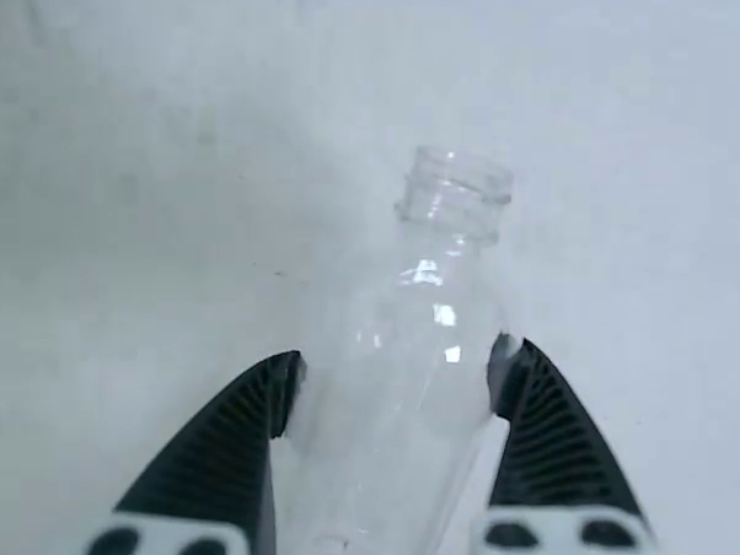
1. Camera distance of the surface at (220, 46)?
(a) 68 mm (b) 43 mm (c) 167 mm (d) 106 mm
(c) 167 mm
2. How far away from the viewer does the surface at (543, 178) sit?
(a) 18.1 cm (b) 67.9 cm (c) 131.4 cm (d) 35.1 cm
(a) 18.1 cm
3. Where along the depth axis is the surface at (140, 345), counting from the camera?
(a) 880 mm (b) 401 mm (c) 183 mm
(c) 183 mm
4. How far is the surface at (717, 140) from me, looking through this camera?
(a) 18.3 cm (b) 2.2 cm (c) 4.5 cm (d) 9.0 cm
(a) 18.3 cm
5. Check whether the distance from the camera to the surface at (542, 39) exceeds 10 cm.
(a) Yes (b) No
(a) Yes
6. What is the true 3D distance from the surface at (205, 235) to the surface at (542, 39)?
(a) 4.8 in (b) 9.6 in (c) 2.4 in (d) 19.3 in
(a) 4.8 in
